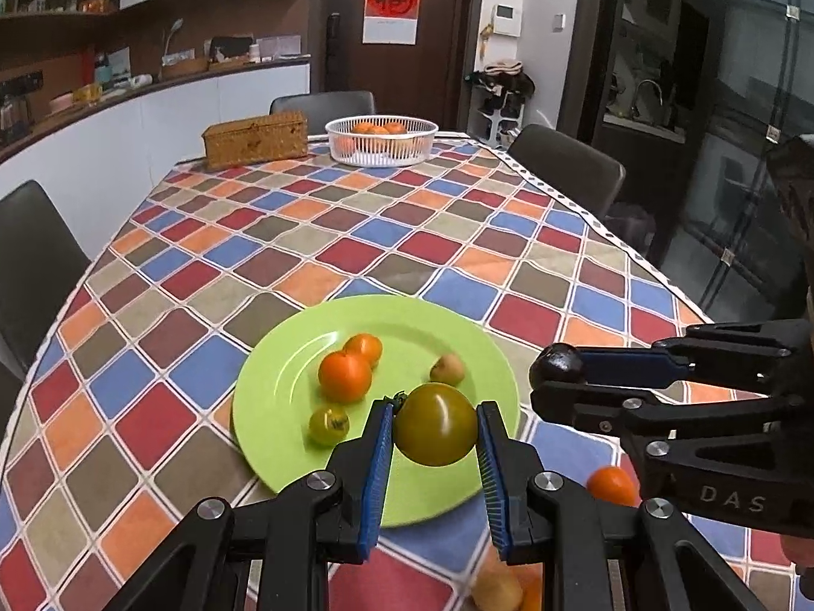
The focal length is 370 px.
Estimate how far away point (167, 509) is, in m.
0.187
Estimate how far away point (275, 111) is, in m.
0.991
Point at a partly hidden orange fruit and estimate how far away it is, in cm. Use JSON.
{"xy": [362, 344], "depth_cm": 29.3}
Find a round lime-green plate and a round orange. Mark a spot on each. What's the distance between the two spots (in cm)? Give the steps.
Round lime-green plate: at (279, 393), depth ≈ 26.9 cm
Round orange: at (342, 374), depth ≈ 25.8 cm
Difference across the image ≈ 5.9 cm
Depth difference = 26.9 - 25.8 = 1.1 cm
Total distance = sqrt(difference across the image^2 + depth difference^2) = sqrt(5.9^2 + 1.1^2) = 6.0 cm
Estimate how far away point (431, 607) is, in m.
0.170
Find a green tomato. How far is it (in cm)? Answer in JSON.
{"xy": [329, 425], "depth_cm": 23.5}
